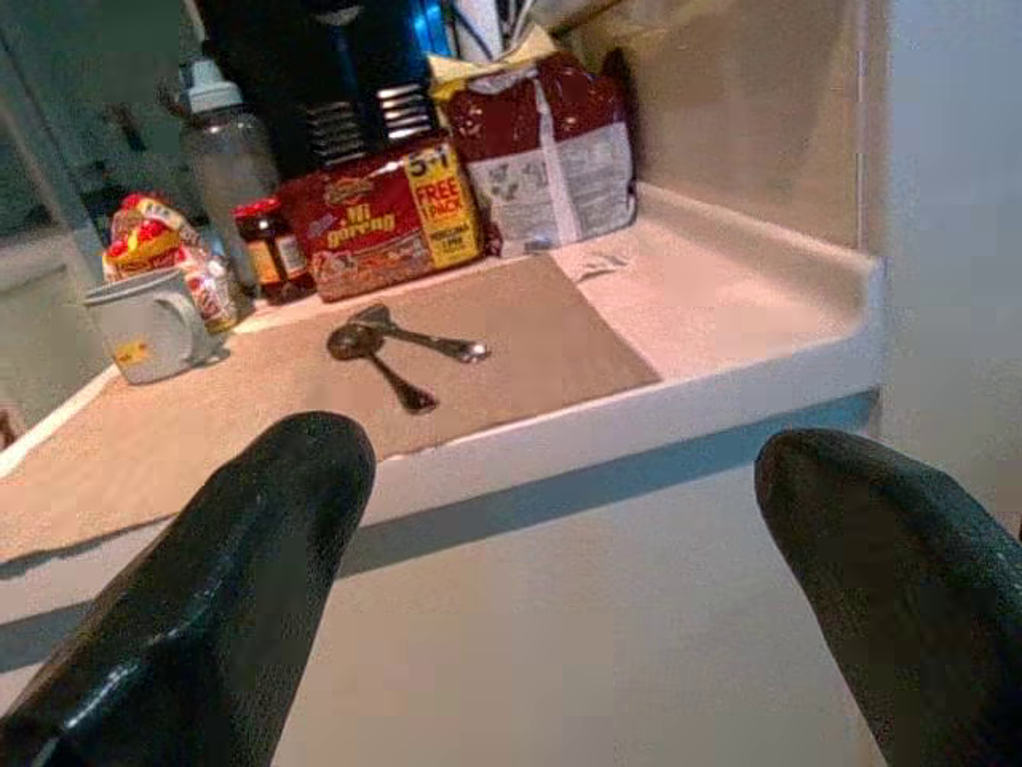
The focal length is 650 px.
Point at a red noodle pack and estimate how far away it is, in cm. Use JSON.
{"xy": [374, 214], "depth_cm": 63.7}
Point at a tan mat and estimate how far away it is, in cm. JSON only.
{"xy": [535, 352], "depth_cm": 41.8}
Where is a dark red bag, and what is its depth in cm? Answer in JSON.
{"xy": [545, 151], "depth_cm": 61.2}
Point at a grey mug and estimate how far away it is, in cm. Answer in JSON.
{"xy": [144, 326], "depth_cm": 53.9}
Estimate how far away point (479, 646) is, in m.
0.401
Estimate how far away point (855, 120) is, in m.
0.314
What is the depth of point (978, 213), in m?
0.315
